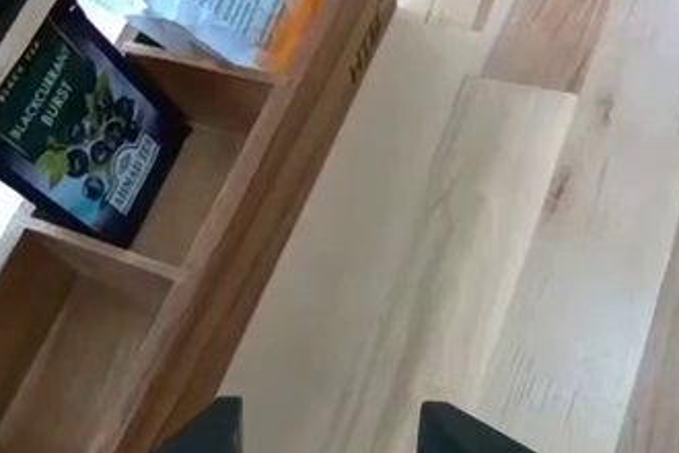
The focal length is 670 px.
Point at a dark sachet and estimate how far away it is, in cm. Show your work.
Pixel: (77, 126)
Edges: (37, 205), (128, 71)
Apparent size = sqrt((128 - 37)^2 + (205 - 71)^2) = 162 px
True size ≈ 6.0 cm
Depth = focal length * true size / apparent size = 670 * 6.0 / 162 = 24.8 cm
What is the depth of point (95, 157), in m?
0.241
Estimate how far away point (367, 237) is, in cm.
25.2
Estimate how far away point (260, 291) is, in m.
0.252
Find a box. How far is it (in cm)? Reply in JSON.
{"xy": [299, 128], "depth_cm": 24.0}
